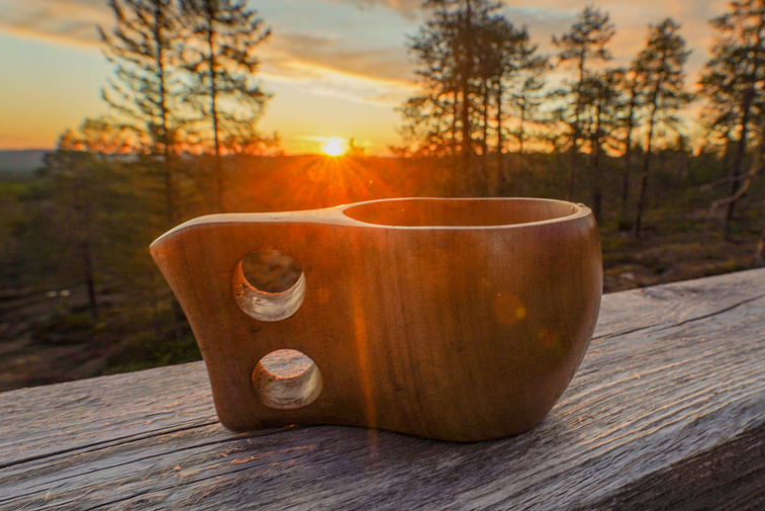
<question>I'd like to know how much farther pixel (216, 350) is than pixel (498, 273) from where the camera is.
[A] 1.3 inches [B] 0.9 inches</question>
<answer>[B]</answer>
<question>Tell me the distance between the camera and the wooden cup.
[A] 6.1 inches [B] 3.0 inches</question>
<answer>[A]</answer>
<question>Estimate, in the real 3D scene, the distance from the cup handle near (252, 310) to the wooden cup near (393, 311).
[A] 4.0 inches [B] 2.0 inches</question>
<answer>[B]</answer>
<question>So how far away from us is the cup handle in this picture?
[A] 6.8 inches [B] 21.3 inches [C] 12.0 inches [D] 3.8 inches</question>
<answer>[A]</answer>
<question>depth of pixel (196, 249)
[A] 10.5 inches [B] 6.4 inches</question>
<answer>[B]</answer>
